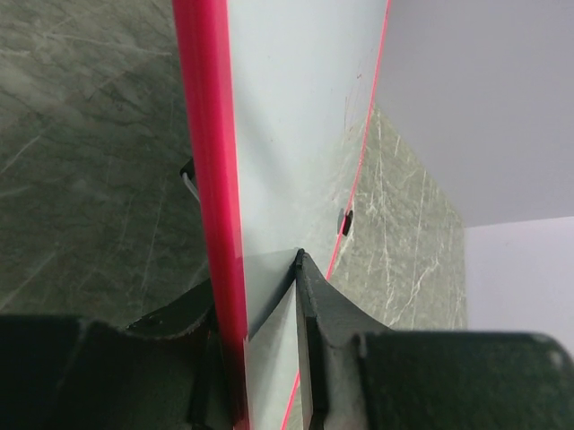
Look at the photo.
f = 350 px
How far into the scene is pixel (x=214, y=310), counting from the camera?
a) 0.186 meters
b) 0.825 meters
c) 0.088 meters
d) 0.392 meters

c

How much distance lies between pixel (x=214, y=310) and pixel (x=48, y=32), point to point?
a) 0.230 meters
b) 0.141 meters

a

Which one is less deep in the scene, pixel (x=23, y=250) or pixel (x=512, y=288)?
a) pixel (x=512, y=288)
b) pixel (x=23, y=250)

b

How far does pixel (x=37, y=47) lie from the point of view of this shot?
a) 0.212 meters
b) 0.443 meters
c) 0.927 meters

a

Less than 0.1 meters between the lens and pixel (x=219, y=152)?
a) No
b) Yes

b

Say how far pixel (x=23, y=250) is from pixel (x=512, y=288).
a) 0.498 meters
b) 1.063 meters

b

